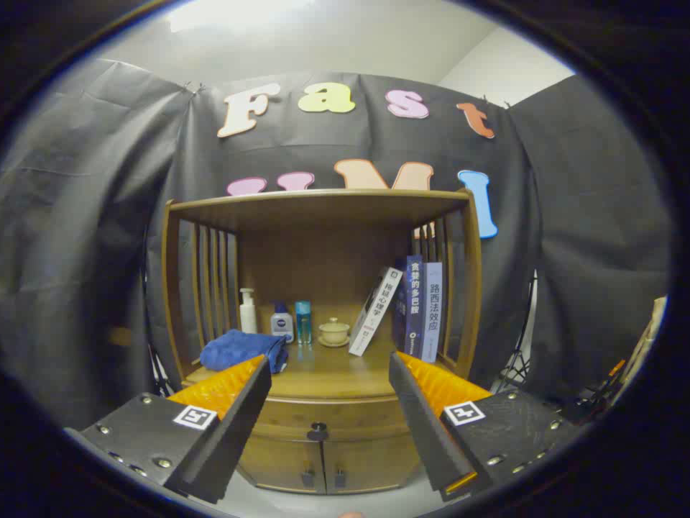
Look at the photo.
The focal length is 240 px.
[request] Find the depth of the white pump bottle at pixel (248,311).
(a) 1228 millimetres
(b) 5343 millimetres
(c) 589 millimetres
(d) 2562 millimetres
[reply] c
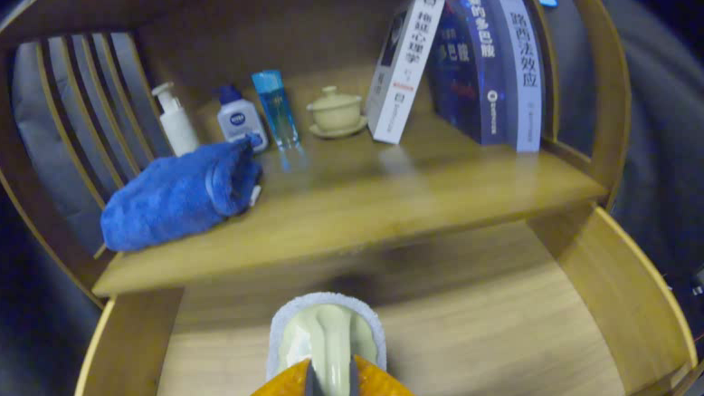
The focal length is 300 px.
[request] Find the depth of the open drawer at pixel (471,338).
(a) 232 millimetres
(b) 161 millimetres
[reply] a
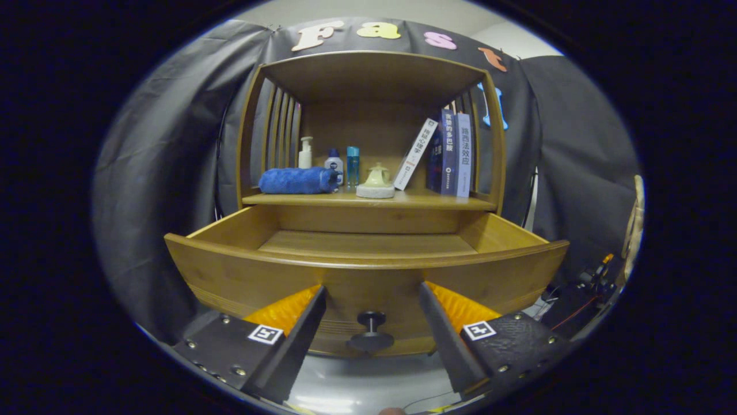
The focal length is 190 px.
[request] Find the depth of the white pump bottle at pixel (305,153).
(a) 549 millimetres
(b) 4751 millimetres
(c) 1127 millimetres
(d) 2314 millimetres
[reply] a
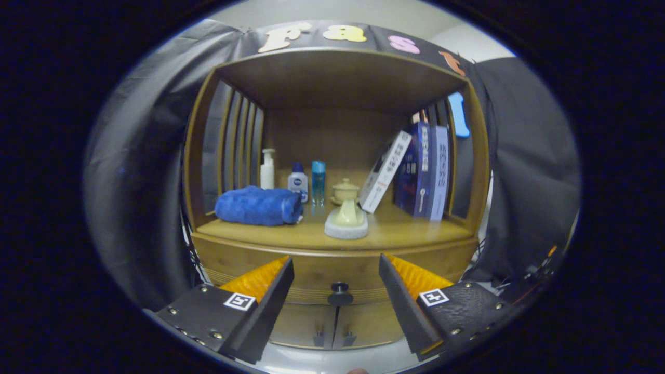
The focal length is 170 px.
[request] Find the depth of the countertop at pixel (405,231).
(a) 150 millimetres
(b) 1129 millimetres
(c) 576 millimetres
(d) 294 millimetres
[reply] d
